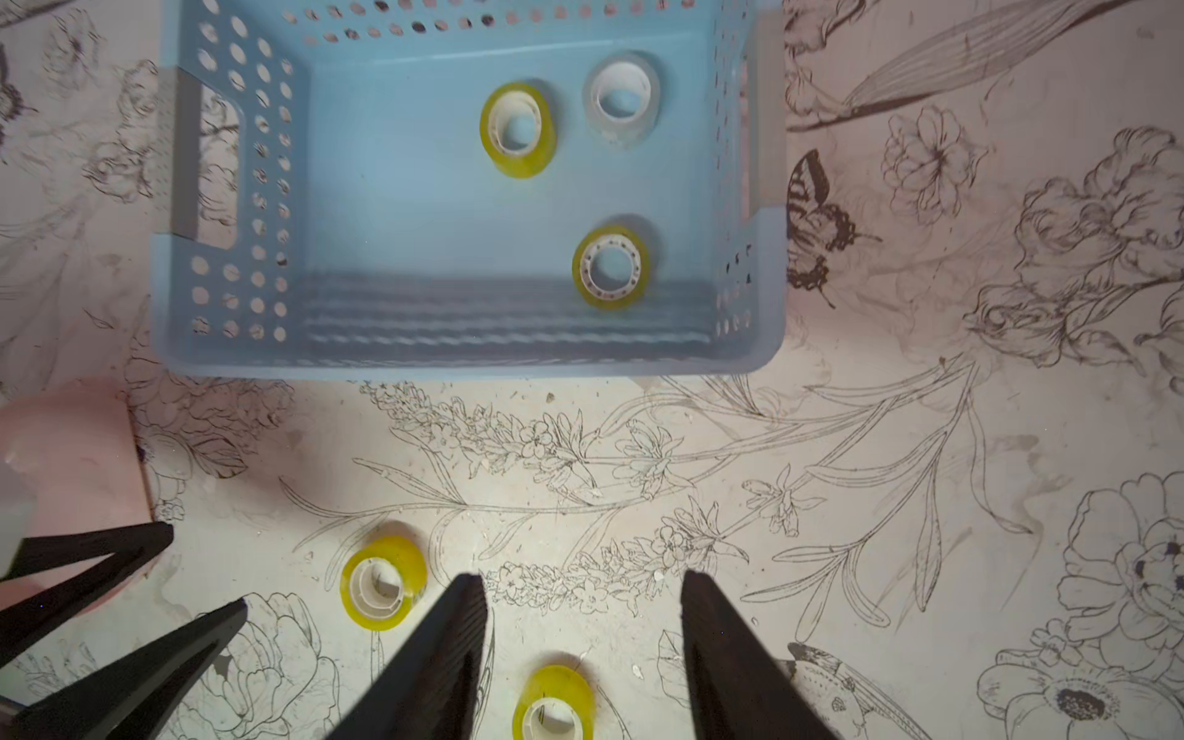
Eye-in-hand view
Width across the yellow tape roll seen at (x=384, y=576), please. Answer in inches. Digits only.

1.9

From this vantage point, how far off is the light blue perforated plastic basket, in inches? Digits only.

10.9

